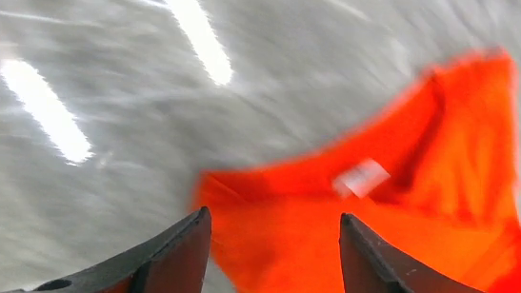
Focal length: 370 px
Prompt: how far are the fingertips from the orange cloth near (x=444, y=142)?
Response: roughly 0.16 m

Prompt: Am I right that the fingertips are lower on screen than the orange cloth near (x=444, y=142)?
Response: yes

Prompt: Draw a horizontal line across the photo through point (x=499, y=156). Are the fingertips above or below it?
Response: below

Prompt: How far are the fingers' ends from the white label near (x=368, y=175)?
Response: roughly 0.12 m

